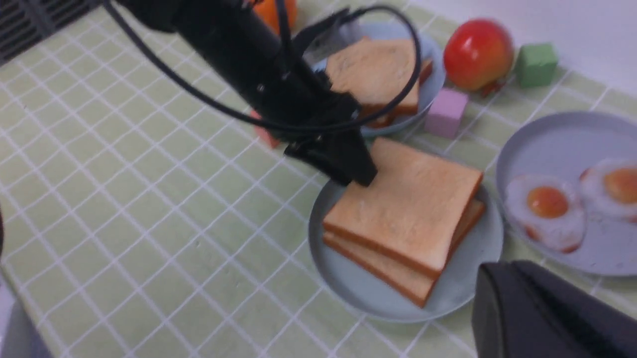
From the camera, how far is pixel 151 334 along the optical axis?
425mm

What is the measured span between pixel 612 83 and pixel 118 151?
602 millimetres

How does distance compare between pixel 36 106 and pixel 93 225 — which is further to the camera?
pixel 36 106

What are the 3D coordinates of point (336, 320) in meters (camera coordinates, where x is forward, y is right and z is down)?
(0.415, 0.007, 0.123)

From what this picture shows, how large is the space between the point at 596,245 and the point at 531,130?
0.459ft

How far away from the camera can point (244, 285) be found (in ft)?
1.457

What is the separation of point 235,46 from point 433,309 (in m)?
0.283

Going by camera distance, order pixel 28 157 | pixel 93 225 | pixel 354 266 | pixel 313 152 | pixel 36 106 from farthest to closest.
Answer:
pixel 36 106
pixel 28 157
pixel 93 225
pixel 354 266
pixel 313 152

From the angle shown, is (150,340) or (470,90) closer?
(150,340)

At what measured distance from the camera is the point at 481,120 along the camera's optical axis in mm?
530

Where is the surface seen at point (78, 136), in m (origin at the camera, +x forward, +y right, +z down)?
(0.586, -0.323, -0.065)

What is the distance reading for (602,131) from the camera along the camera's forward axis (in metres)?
0.493

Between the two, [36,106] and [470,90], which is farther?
[36,106]

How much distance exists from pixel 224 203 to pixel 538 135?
0.355 metres

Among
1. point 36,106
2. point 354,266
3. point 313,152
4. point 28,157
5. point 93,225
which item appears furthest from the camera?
point 36,106

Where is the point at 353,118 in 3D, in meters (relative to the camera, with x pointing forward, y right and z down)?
(0.393, 0.022, -0.060)

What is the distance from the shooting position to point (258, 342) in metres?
0.411

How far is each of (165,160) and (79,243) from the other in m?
0.132

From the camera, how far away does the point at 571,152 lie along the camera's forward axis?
48.7 cm

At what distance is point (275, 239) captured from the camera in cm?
47.0

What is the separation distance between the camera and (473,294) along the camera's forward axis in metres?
0.402

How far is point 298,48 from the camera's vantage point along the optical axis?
1.387 feet

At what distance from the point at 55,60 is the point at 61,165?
0.220 m
